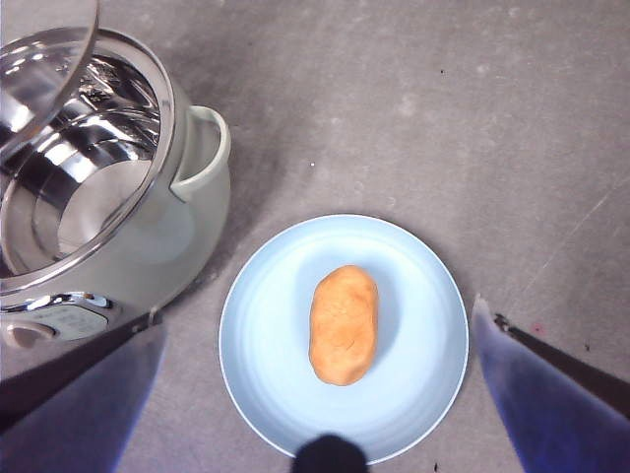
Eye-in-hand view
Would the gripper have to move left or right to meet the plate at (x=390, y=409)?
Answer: right
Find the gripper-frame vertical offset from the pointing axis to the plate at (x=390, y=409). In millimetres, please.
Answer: 181 mm down
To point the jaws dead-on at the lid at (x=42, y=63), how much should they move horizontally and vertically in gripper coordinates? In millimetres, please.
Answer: 242 mm to the left and 72 mm up
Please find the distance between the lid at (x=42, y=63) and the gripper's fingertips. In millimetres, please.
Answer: 391 mm
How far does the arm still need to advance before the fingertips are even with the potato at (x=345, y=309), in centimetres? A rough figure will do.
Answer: 17 cm
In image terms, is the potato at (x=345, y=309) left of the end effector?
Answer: no
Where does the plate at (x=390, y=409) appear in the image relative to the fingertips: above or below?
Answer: below
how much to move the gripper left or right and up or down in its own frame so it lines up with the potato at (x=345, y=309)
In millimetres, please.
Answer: 17 mm to the right and 98 mm down
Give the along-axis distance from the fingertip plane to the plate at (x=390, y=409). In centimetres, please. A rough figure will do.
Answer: 16 cm
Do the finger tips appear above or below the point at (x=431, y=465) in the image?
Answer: above
